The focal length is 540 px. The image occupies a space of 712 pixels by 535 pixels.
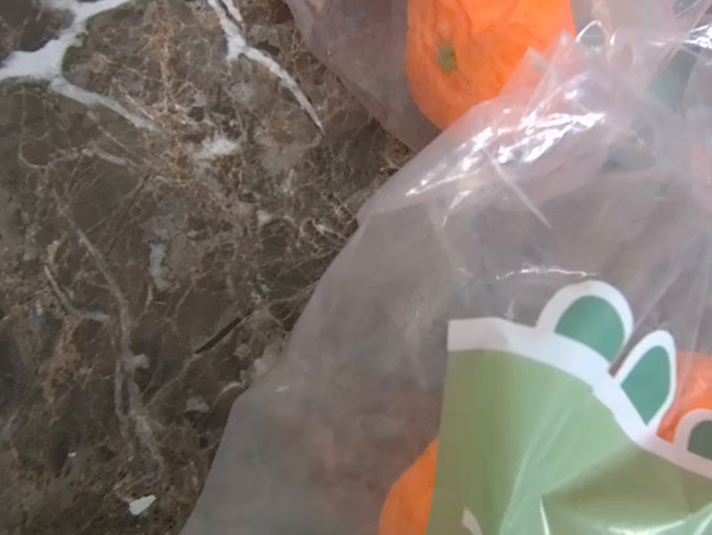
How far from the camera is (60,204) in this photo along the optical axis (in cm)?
21.1

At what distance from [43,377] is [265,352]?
0.07 meters

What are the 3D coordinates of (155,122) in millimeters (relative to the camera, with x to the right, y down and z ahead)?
(-71, -50, 222)

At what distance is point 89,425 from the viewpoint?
190 mm

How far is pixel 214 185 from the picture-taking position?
21.5 centimetres

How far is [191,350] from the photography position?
19.7 centimetres

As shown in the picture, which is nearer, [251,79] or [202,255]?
[202,255]

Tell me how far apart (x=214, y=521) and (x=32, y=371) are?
0.234 ft

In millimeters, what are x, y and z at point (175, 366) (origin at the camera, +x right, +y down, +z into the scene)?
(-57, 31, 196)

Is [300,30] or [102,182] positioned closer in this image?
[102,182]

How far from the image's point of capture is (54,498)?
183 mm

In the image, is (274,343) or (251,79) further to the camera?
(251,79)

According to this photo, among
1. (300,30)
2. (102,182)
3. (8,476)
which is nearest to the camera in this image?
(8,476)

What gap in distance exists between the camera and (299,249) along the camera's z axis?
0.688 feet

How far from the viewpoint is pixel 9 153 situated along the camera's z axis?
21.5 centimetres

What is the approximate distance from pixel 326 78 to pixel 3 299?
132mm

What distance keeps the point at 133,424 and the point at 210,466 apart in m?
0.03

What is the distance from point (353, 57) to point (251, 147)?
2.17 inches

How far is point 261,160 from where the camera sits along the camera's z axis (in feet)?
0.72

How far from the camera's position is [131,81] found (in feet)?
0.74

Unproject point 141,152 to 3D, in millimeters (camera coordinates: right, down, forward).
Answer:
(-74, -39, 218)

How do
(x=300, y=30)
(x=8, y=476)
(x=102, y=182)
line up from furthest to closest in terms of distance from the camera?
(x=300, y=30) > (x=102, y=182) > (x=8, y=476)

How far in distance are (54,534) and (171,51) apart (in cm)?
16.1
